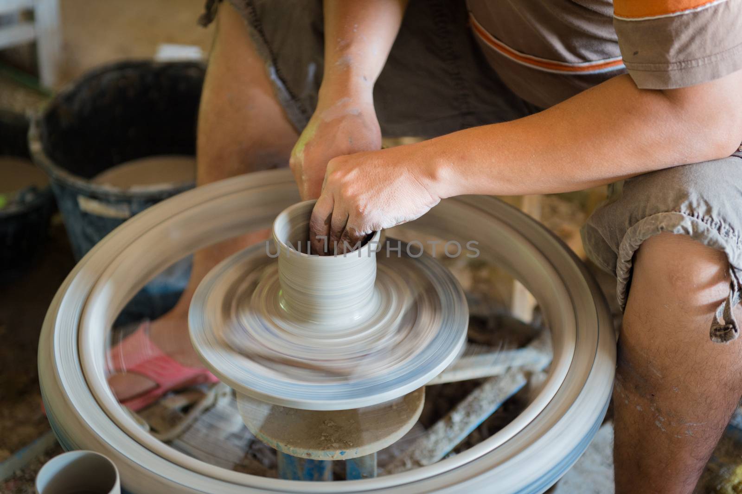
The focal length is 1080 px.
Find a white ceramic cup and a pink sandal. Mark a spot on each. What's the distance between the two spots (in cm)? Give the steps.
White ceramic cup: at (323, 274), depth ~ 99.8 cm
Pink sandal: at (153, 368), depth ~ 124.7 cm
Offset across the image ~ 23.7 cm
Depth offset = 124.7 - 99.8 = 24.9 cm
Total distance = sqrt(offset across the image**2 + depth offset**2) = sqrt(23.7**2 + 24.9**2) = 34.4 cm
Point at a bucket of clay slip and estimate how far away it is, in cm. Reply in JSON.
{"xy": [122, 157], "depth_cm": 178.2}
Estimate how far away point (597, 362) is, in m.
1.00
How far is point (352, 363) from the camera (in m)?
1.01
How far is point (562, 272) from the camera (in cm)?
109.8
